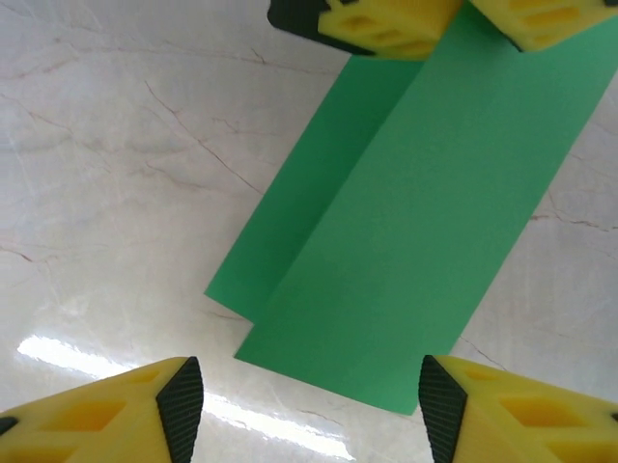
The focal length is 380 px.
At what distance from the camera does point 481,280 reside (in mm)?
144

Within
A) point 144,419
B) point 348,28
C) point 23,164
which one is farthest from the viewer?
point 23,164

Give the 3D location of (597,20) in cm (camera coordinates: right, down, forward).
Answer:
(6.2, -4.5, 8.0)

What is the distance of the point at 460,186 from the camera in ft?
0.39

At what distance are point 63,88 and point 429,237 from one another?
142mm

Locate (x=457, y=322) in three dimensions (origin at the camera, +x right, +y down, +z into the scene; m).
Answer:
(0.058, 0.034, 0.143)

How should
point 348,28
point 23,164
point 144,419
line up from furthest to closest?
1. point 23,164
2. point 348,28
3. point 144,419

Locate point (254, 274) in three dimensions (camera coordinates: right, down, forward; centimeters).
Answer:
(-1.9, 1.6, 14.6)

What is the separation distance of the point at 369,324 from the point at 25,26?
0.535 feet

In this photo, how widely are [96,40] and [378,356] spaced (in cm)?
15.3

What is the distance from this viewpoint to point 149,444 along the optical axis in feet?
0.22

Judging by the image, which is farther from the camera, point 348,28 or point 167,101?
point 167,101

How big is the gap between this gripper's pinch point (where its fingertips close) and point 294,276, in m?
0.03

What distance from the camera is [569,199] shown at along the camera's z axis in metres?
0.16

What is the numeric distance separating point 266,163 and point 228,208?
0.075ft

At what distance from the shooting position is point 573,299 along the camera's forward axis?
6.22 inches

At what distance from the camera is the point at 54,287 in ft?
0.46

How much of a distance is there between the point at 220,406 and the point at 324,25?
13.4cm

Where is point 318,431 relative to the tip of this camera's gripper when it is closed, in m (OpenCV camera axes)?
(0.004, 0.043, 0.055)

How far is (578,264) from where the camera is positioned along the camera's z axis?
158mm

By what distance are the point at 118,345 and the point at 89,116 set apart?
87 mm

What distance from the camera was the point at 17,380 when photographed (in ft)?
0.45

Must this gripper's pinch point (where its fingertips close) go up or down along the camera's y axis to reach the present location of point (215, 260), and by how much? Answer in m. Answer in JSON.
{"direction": "up", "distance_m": 0.024}

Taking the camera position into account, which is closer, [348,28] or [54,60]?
[348,28]

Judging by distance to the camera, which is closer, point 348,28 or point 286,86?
point 348,28

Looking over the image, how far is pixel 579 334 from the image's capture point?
0.519 ft

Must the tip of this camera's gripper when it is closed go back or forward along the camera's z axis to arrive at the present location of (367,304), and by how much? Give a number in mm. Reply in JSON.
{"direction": "forward", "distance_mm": 19}
